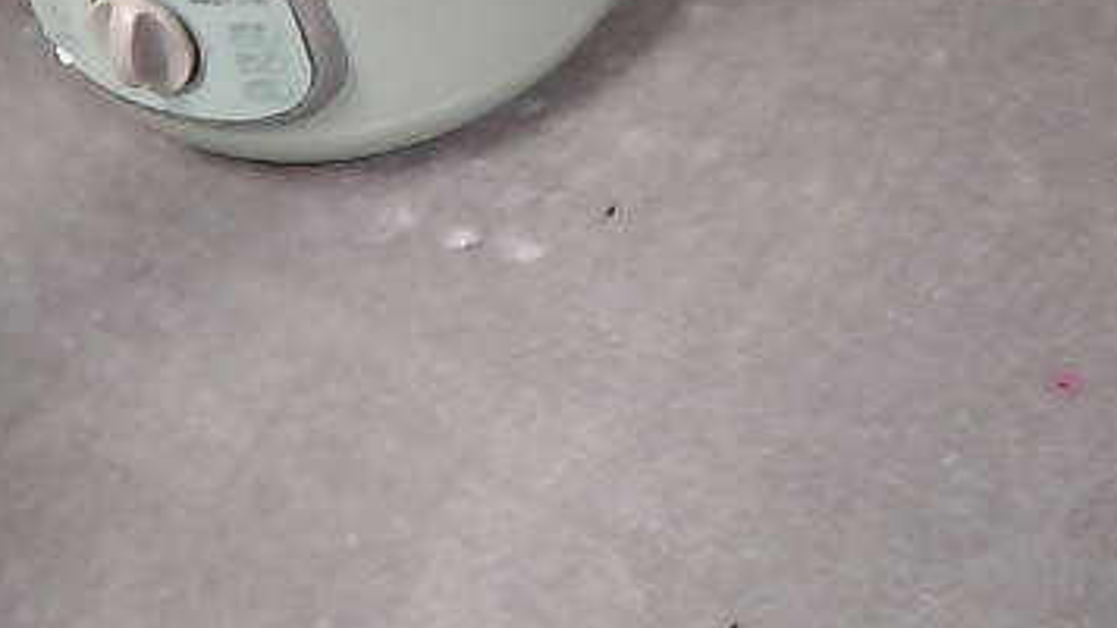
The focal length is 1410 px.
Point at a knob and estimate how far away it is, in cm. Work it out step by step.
Position in the image: (152, 48)
Endpoints: (111, 60), (177, 17)
Apparent span = √((177 - 111)² + (60 - 17)²) = 79 px
Real span ≈ 2.7 cm
Distance = focal length · real span / apparent span = 1410 · 2.7 / 79 = 48.2 cm
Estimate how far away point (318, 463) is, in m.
0.473
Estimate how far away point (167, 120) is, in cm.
50.4
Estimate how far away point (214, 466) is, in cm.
47.9
